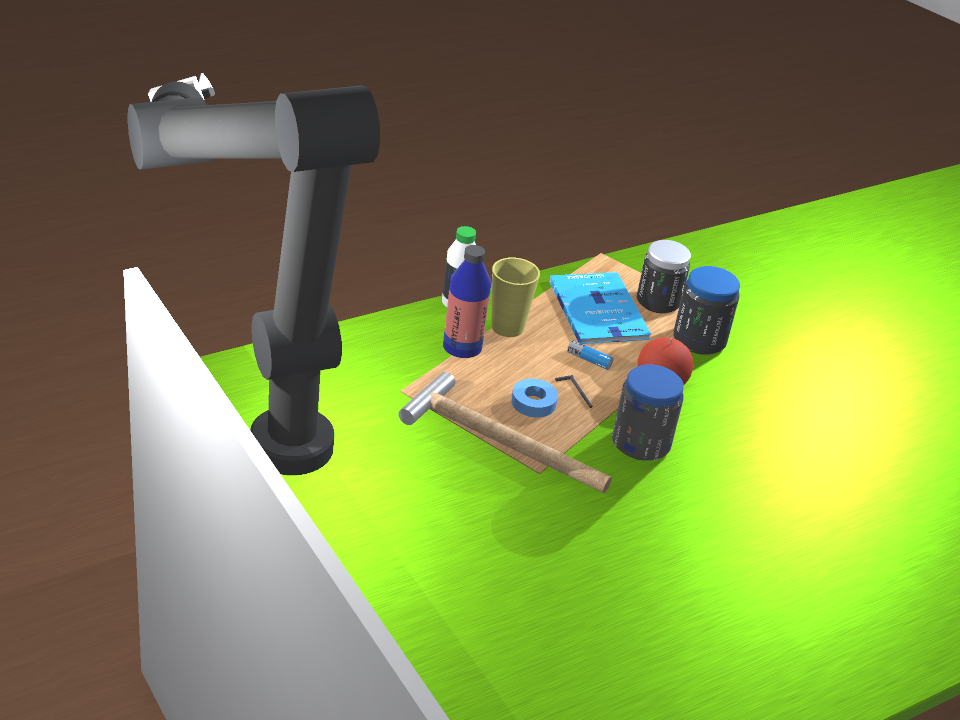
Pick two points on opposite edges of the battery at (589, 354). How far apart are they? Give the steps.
Actual size ~ 7.1 cm
Endpoints: (569, 345), (611, 364)
Apparent size = sqrt((611 - 569)**2 + (364 - 345)**2) = 46 px
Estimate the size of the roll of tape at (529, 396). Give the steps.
Actual size ~ 6.5 cm
Endpoints: (512, 394), (556, 401)
Apparent size = sqrt((556 - 512)**2 + (401 - 394)**2) = 45 px
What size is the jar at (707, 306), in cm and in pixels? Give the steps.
Actual size ~ 13.5 cm
Endpoints: (696, 352), (717, 267)
Apparent size = sqrt((717 - 696)**2 + (352 - 267)**2) = 88 px
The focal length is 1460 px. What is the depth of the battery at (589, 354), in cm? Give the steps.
Distance = focal length * actual size / apparent size = 1460 * 7.1 / 46 = 225.3 cm
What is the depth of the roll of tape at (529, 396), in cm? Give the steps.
Distance = focal length * actual size / apparent size = 1460 * 6.5 / 45 = 210.9 cm
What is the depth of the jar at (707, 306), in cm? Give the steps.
Distance = focal length * actual size / apparent size = 1460 * 13.5 / 88 = 224.0 cm
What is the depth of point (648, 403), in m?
2.01
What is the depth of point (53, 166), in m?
3.76
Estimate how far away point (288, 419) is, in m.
1.94
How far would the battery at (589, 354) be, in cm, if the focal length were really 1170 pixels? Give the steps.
Distance = focal length * actual size / apparent size = 1170 * 7.1 / 46 = 180.6 cm
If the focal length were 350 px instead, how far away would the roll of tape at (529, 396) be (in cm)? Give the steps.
Distance = focal length * actual size / apparent size = 350 * 6.5 / 45 = 50.6 cm
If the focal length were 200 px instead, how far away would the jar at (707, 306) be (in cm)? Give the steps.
Distance = focal length * actual size / apparent size = 200 * 13.5 / 88 = 30.7 cm
